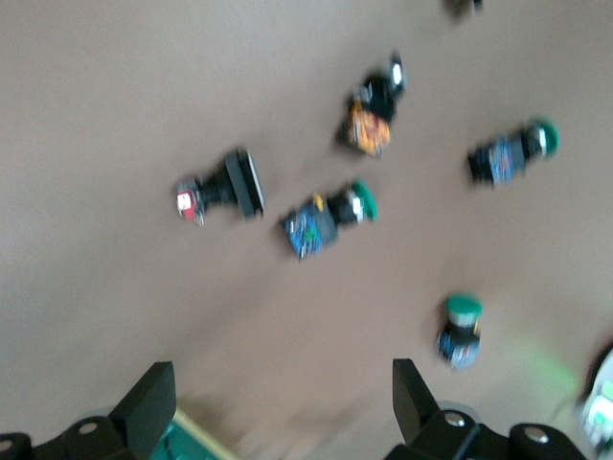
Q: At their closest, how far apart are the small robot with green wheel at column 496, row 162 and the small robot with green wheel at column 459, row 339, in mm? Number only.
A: 125
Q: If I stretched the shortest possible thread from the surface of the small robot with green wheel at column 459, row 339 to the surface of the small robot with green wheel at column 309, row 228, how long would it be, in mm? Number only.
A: 151
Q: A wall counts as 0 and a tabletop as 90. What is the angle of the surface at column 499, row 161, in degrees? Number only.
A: 81
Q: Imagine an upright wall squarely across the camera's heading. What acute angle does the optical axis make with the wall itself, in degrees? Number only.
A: 25
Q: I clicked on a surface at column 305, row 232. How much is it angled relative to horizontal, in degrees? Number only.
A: 7
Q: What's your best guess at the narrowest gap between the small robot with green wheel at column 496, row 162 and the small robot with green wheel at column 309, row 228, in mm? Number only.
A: 120
